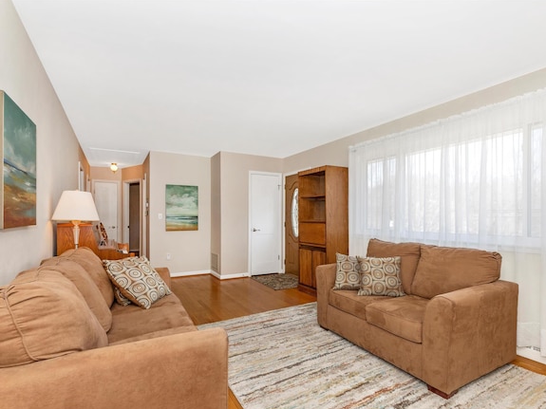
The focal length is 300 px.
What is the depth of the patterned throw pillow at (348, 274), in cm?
296.7
